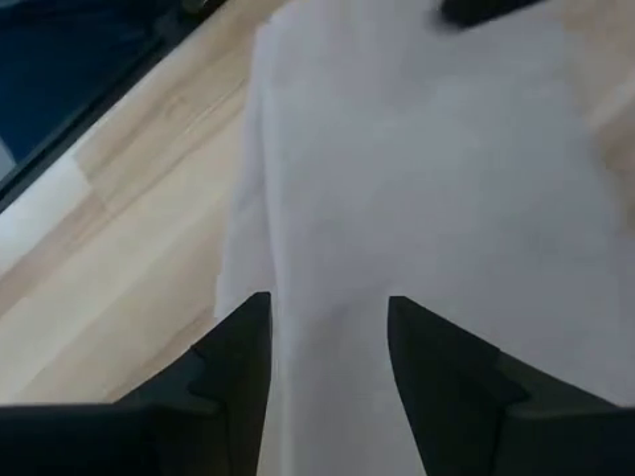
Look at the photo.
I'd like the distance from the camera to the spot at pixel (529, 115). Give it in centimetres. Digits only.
18.1
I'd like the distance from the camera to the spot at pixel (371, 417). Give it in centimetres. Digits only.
15.8
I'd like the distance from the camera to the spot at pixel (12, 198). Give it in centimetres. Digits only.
23.1
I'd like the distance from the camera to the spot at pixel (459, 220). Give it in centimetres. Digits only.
17.3
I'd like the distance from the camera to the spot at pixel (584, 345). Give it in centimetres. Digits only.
14.9
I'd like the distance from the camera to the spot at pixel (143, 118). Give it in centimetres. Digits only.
22.7
